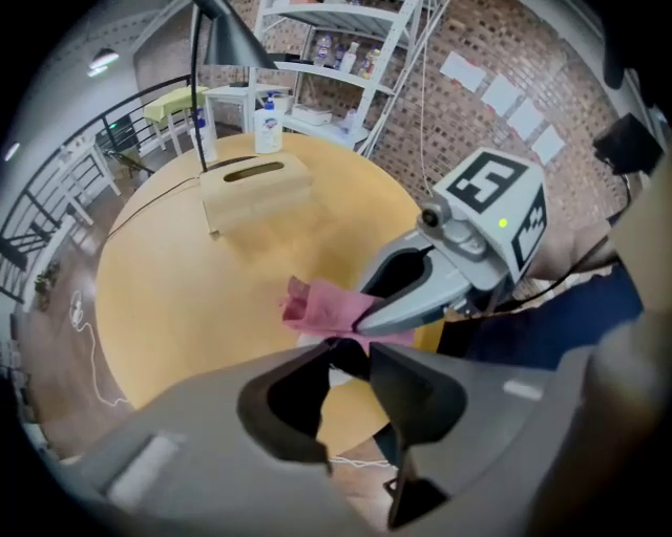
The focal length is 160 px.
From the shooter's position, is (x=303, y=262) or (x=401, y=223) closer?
(x=303, y=262)

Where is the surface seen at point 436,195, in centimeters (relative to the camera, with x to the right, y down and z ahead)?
(8.0, -6.1, 11.8)

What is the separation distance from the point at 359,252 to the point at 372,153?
1.488 metres

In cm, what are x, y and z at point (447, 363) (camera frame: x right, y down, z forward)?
(5.5, 5.1, 6.6)

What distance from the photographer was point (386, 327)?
118 millimetres

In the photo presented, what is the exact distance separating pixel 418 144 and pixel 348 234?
1384 mm

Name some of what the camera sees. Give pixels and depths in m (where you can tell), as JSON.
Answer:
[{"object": "soap dispenser", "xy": [269, 130], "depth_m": 0.362}, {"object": "lamp", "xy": [233, 43]}]

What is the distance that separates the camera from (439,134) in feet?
3.102

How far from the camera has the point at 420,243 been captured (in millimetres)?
140

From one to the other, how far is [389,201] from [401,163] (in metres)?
1.196

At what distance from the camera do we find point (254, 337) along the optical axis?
0.732ft

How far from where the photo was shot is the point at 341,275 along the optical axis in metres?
0.315

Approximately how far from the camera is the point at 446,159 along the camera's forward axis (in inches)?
42.03

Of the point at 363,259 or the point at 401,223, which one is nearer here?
the point at 363,259

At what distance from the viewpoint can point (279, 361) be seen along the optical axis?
0.077 m

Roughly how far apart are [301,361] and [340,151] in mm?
701

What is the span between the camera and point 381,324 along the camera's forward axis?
0.118 m

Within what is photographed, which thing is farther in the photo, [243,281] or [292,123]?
[292,123]
